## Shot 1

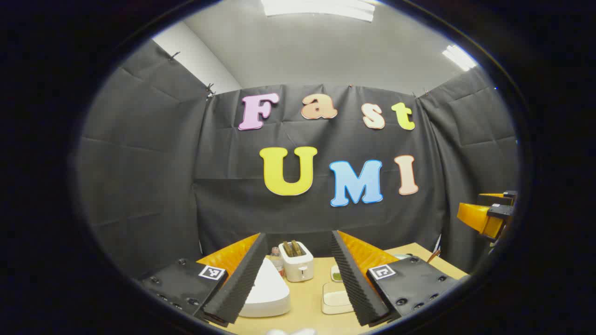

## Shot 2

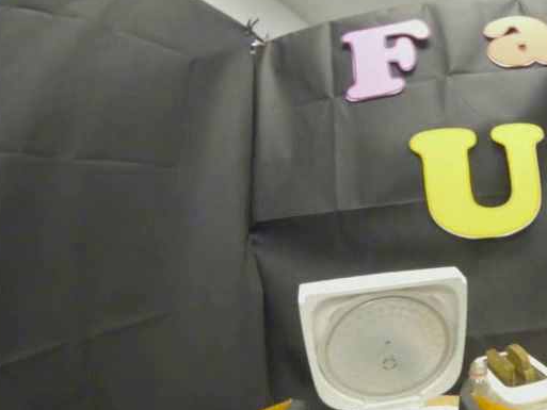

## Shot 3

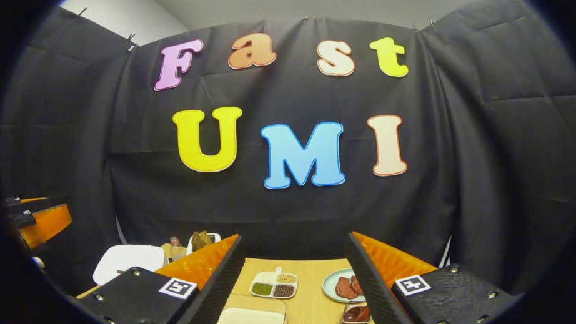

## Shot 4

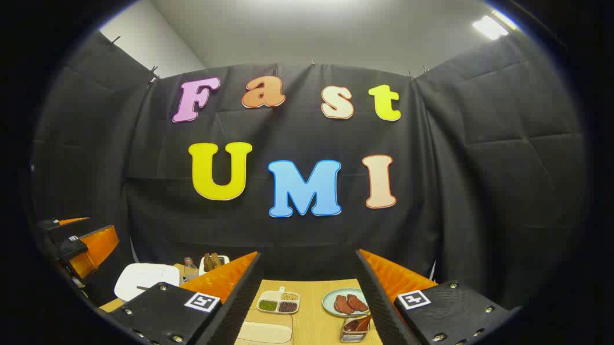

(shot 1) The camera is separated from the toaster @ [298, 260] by 21.8 inches.
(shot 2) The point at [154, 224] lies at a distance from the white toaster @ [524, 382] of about 37.2 inches.
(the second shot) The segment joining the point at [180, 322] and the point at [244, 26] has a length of 51.5 inches.
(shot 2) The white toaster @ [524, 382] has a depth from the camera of 16.5 inches.
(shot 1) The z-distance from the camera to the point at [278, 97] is 40.8 inches.
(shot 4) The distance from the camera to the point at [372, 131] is 37.6 inches.
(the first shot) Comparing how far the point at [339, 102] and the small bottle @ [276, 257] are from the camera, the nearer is the small bottle @ [276, 257].
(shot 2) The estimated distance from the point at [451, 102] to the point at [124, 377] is 46.8 inches.
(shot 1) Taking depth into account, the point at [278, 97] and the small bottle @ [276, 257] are 47.8 inches apart.
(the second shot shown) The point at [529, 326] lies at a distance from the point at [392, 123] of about 30.1 inches.
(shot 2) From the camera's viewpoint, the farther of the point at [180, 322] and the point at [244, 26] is the point at [244, 26].
